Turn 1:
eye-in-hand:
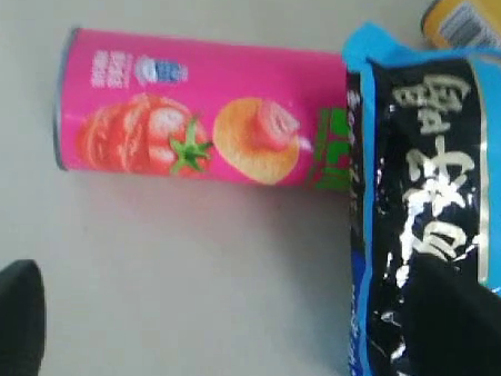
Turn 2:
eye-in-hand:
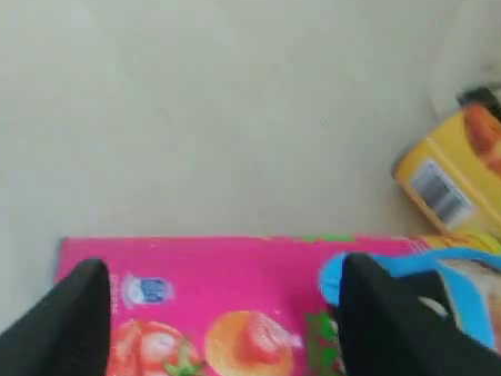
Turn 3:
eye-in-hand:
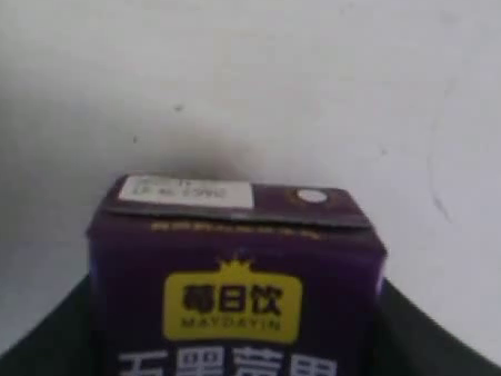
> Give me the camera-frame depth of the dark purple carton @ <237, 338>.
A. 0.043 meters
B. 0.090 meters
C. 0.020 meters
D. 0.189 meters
B. 0.090 meters
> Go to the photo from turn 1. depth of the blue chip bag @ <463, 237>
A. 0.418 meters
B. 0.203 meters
B. 0.203 meters
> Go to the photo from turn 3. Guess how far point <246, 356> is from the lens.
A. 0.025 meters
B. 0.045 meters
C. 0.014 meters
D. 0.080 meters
D. 0.080 meters
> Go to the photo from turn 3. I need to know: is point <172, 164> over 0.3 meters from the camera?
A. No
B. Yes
A. No
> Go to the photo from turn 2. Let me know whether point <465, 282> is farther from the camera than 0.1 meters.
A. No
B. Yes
B. Yes
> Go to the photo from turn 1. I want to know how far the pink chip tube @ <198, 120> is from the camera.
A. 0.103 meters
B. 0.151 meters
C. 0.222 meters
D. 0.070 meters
C. 0.222 meters
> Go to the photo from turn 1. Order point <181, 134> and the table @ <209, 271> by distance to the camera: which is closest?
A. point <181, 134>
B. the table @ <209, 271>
A. point <181, 134>
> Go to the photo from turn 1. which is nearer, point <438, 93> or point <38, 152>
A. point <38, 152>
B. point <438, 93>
B. point <438, 93>
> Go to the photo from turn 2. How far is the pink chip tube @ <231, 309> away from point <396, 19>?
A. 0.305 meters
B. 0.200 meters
A. 0.305 meters
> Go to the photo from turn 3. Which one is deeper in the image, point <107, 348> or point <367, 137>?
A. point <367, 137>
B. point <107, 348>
A. point <367, 137>
